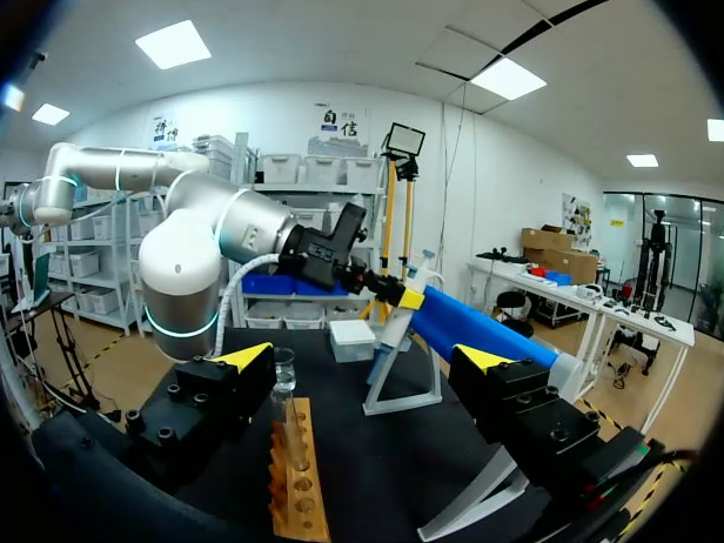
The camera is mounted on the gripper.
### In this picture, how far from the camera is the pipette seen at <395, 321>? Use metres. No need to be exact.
0.3

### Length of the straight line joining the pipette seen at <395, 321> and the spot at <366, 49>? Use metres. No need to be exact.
2.3

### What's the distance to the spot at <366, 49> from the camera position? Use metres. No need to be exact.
1.5

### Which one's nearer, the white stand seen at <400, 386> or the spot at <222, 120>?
white stand seen at <400, 386>

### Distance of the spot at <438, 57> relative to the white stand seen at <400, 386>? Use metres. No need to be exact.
2.4

